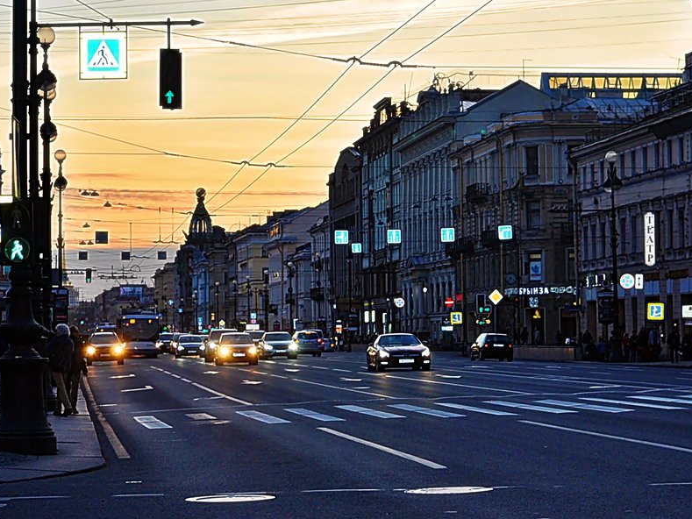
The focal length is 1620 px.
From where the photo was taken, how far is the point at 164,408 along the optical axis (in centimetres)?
3533

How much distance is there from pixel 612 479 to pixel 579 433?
6.90 m

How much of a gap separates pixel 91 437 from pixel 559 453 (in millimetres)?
8367

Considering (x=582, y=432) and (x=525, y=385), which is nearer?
(x=582, y=432)

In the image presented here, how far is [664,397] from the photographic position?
1321 inches

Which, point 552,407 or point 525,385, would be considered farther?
point 525,385

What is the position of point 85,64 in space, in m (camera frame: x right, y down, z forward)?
(-4.73, -3.54, 29.57)

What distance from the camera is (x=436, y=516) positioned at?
13.3m

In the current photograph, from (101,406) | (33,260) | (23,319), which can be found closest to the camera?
(23,319)

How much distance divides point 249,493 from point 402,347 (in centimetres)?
4381

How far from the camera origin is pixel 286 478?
56.4 ft

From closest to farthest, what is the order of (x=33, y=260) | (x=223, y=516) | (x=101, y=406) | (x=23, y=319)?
1. (x=223, y=516)
2. (x=23, y=319)
3. (x=33, y=260)
4. (x=101, y=406)

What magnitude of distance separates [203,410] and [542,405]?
7029 millimetres

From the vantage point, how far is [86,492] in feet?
53.5

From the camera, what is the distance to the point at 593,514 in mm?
13192

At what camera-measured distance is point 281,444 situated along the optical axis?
22.3m

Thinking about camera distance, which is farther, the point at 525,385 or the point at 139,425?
the point at 525,385

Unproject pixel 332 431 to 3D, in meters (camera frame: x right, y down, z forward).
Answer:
(-0.20, 2.65, 24.98)

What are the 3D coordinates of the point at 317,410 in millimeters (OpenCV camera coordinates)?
(-561, 2939, 31599)

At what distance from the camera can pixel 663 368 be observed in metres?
60.7

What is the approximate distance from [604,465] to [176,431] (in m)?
10.5

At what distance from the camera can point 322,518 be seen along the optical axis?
13.3 m

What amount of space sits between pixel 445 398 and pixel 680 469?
60.0 ft
